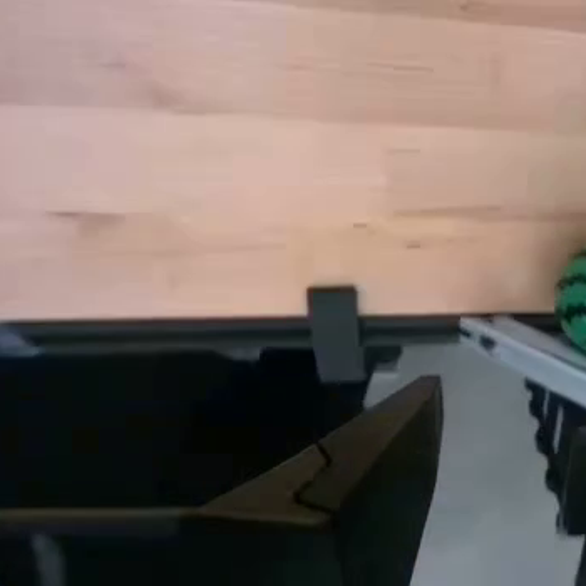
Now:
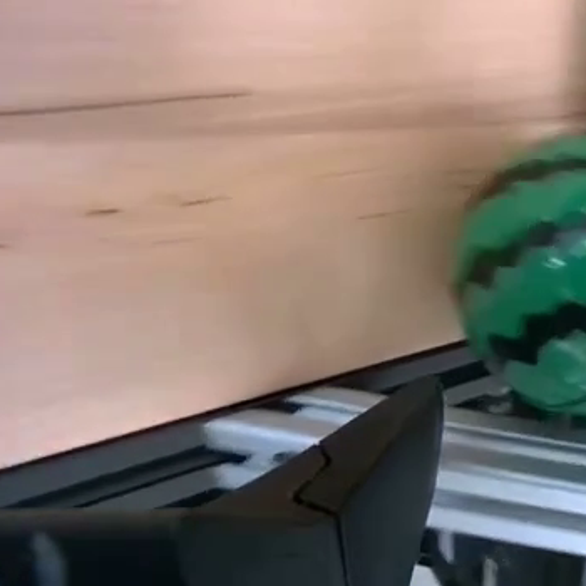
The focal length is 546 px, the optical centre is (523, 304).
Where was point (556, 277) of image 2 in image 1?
out of view
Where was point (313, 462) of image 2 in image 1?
on the gripper
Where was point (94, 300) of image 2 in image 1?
[442, 267]
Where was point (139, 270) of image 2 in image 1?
[456, 259]
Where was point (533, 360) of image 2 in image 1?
[570, 321]
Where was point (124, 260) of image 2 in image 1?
[453, 256]
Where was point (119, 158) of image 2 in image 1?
[461, 225]
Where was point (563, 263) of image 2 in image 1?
out of view
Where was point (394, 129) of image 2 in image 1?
[551, 223]
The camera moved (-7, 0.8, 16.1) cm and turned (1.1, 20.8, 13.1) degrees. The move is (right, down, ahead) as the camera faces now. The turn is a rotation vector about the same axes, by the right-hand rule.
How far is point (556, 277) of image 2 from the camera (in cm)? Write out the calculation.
Same point in image 1: out of view, so can't triangulate
Depth ≈ 9.2 cm
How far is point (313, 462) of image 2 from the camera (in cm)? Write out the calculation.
Same point in image 1: it moves with the camera, so can't triangulate
Depth ≈ 6.8 cm
